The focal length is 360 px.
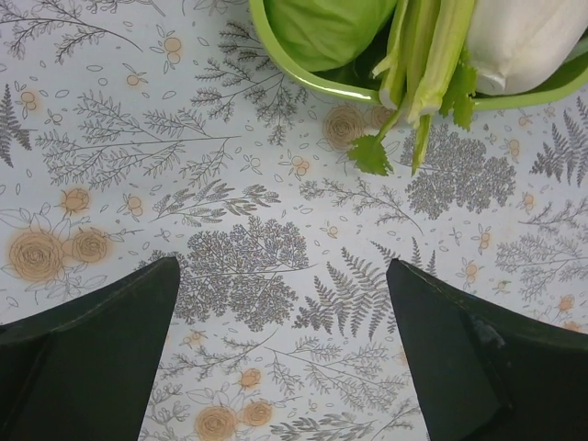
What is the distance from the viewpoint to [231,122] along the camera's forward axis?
30.3 cm

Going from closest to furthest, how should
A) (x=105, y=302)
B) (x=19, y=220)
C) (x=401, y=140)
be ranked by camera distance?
(x=105, y=302) < (x=19, y=220) < (x=401, y=140)

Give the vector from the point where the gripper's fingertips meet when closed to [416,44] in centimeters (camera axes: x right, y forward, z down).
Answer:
(8.2, 7.2, -12.9)

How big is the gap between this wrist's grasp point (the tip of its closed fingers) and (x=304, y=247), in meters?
0.183

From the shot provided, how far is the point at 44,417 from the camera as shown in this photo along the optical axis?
7.0cm

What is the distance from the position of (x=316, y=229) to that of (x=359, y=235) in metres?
0.043

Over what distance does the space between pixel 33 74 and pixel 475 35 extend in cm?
31.1

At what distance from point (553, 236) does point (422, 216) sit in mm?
159

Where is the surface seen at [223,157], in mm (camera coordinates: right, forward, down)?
(-54, 306, -56)

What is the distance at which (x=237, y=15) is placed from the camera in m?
0.290

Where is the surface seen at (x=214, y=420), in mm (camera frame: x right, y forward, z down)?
(-69, 342, 188)

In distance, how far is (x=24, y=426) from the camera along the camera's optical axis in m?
0.067

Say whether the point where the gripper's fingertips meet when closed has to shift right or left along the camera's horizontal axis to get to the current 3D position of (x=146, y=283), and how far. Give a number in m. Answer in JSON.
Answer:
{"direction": "left", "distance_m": 0.044}

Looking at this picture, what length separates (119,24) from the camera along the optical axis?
276 mm

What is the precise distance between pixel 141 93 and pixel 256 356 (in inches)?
9.90

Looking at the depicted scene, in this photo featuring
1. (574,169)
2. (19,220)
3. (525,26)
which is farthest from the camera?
(574,169)

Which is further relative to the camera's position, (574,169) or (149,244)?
(574,169)

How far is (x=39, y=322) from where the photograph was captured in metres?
0.081

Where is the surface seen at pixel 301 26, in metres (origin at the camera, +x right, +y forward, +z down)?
(0.009, 0.220, -0.122)

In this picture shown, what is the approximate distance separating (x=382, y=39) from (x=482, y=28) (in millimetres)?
82

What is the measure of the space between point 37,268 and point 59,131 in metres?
0.113

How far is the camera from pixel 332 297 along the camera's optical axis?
1.129 feet

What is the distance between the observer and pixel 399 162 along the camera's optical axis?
1.101 feet

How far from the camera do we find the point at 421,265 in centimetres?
35.6

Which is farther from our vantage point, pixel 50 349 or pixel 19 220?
pixel 19 220

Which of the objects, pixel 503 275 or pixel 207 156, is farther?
pixel 503 275

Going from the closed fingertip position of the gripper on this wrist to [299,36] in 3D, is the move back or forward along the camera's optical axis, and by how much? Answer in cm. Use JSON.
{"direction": "forward", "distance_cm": 7.5}
